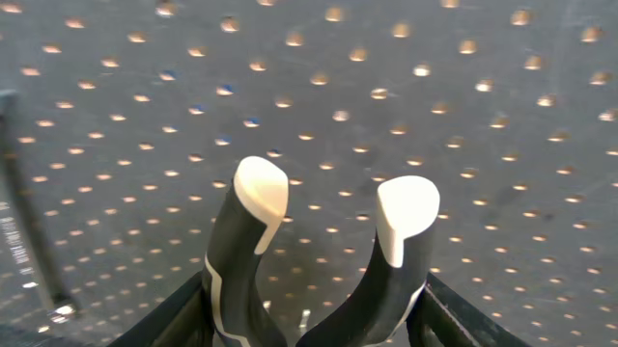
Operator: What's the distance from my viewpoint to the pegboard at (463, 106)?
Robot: Approximately 12.8 cm
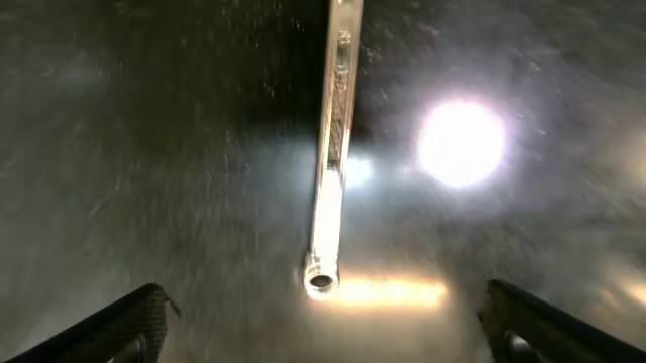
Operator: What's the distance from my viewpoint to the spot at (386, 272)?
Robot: Approximately 17.8 cm
